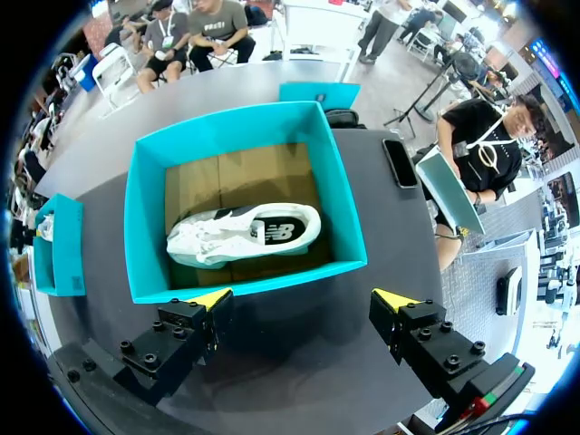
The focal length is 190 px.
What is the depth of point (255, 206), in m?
0.299
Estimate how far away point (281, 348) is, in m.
0.338
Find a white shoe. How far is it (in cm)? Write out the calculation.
Location: (246, 236)
Edge pixels: (240, 207), (246, 259)
Size in pixels = sqrt((246 - 240)^2 + (259 - 207)^2) = 52 px
Physical size ≈ 8.3 cm
Depth = focal length * physical size / size in pixels = 190 * 8.3 / 52 = 30.3 cm
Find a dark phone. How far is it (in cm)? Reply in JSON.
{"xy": [398, 162], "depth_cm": 47.0}
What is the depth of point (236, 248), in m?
0.271
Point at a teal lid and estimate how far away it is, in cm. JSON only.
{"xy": [317, 92], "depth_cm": 79.8}
